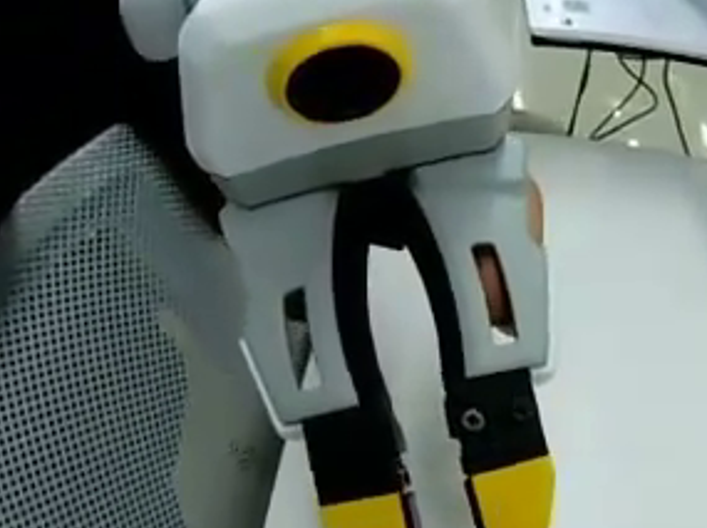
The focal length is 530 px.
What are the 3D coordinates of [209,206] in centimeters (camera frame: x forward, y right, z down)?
(27.2, -7.6, -3.2)

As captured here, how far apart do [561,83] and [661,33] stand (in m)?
2.333

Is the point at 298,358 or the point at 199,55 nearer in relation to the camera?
the point at 199,55

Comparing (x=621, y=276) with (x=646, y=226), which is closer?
(x=621, y=276)

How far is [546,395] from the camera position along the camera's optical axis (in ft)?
0.886

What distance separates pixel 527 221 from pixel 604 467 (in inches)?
6.77

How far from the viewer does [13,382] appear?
17.3 cm

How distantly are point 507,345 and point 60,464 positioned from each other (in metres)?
0.177

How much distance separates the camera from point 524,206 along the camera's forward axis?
0.440 feet

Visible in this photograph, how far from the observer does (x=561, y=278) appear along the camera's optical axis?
13.29 inches

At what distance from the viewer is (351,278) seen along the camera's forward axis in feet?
0.477

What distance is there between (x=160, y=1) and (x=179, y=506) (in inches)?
8.41

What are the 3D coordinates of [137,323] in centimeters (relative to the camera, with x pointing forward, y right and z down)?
(22.9, -10.0, 2.3)

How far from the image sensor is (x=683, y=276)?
12.95 inches

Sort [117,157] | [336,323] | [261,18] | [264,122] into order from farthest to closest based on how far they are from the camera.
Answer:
[117,157]
[336,323]
[264,122]
[261,18]

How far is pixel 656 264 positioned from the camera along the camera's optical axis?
34.0 centimetres

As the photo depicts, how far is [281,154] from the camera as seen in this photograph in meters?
0.121

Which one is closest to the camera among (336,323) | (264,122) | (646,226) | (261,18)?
(261,18)

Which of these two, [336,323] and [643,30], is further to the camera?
[643,30]

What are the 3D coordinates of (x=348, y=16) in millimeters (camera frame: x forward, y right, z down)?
(89, -3, -46)

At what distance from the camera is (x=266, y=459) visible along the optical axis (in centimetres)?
28.4

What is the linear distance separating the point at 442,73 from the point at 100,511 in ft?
0.672

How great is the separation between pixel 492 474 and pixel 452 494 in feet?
0.453
